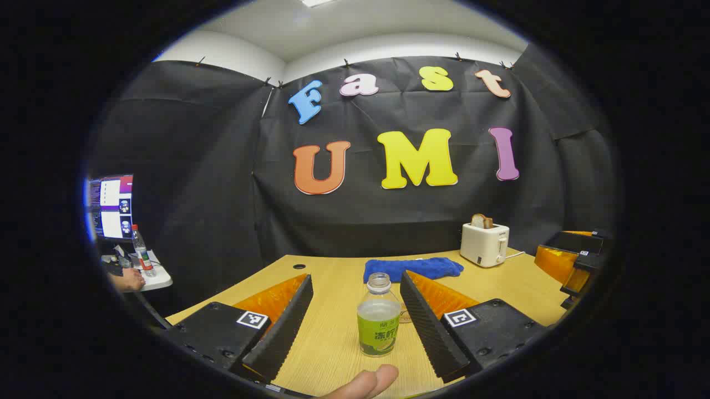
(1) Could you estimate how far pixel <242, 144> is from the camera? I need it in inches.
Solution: 29.7 in
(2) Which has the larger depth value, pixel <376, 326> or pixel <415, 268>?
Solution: pixel <415, 268>
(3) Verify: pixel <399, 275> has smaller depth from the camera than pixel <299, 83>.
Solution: yes
